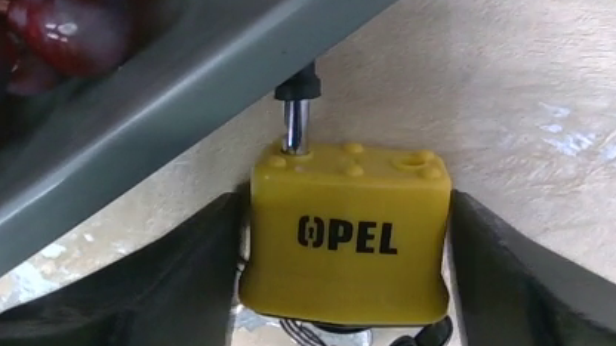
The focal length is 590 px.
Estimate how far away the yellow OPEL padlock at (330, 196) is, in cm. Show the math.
Actual size ≈ 4.3 cm
Endpoints: (252, 188), (447, 210)
Size in the image = √((447 - 252)² + (210 - 188)²) = 196 px
Depth = focal length · actual size / size in the image = 590 · 4.3 / 196 = 12.9 cm
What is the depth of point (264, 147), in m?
0.148
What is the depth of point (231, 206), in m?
0.135
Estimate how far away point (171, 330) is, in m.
0.090
